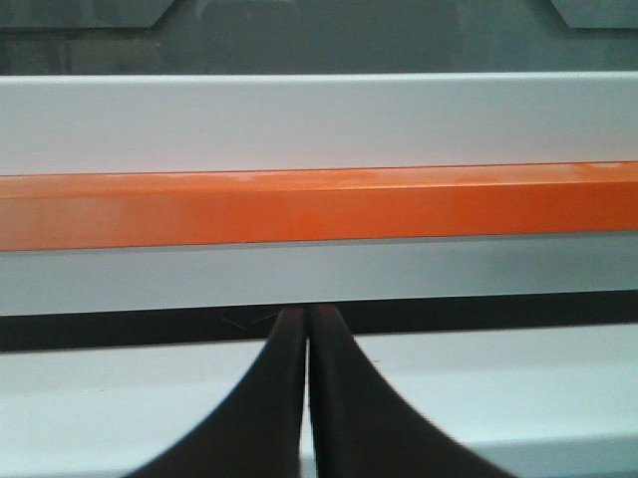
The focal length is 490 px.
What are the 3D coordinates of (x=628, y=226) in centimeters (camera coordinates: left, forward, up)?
(-12.6, 19.2, -0.2)

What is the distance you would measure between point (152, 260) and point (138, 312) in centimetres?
2.9

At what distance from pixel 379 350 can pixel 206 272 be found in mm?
82

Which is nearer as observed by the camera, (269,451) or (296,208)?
(269,451)

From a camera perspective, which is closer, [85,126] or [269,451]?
[269,451]

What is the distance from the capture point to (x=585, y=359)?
0.210 m

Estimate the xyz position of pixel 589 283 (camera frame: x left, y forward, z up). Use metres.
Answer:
(-0.130, 0.225, -0.028)

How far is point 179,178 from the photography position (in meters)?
0.188

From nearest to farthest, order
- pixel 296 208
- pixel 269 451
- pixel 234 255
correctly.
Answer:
pixel 269 451, pixel 296 208, pixel 234 255

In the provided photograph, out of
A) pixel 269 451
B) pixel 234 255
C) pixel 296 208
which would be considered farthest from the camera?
pixel 234 255

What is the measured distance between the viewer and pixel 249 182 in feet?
0.607

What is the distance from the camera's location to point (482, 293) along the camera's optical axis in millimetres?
223

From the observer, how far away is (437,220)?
18.6 centimetres

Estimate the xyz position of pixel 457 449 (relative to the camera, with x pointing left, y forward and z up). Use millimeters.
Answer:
(-19, 63, -29)

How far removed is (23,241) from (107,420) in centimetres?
7.2

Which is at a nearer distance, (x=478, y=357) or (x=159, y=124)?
(x=159, y=124)

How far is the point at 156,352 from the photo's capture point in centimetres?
21.5

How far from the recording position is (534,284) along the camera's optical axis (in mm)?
223

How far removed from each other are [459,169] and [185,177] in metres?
0.109

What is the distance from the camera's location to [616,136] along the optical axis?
20.2cm

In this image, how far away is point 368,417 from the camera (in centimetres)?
7.1

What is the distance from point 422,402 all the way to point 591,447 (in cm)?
6.1

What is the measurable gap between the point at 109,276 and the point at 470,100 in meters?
0.164
